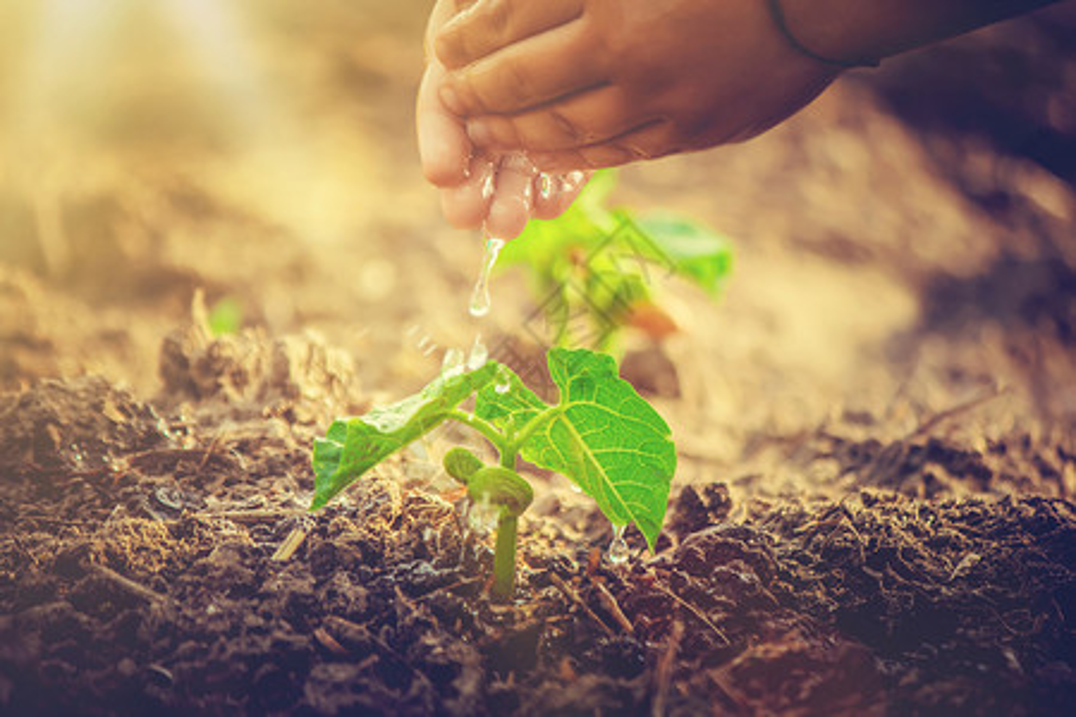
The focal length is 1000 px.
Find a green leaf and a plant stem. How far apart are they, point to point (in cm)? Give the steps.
Green leaf: at (606, 440), depth ≈ 27.4 cm
Plant stem: at (505, 560), depth ≈ 27.8 cm
Difference across the image ≈ 4.3 cm
Depth difference = 27.8 − 27.4 = 0.4 cm
Distance = √(difference across the image² + depth difference²) = √(4.3² + 0.4²) = 4.3 cm
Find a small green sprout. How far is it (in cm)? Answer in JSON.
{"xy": [522, 431], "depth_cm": 27.2}
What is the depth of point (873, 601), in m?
0.290
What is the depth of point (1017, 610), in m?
0.284
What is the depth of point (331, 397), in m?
0.399
